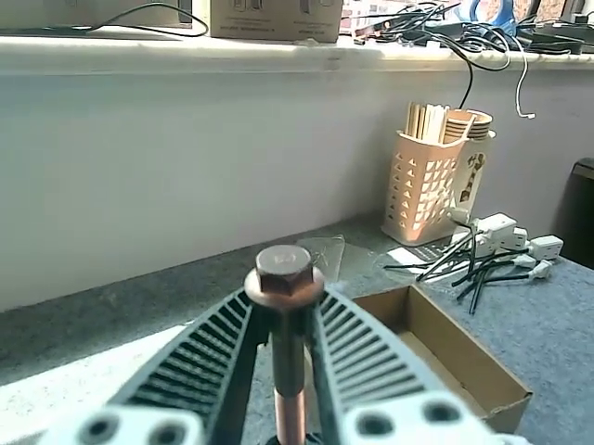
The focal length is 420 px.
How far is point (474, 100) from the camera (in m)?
0.780
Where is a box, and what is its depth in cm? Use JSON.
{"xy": [473, 375], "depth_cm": 37.8}
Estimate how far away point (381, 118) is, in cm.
67.1
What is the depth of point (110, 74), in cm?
43.0
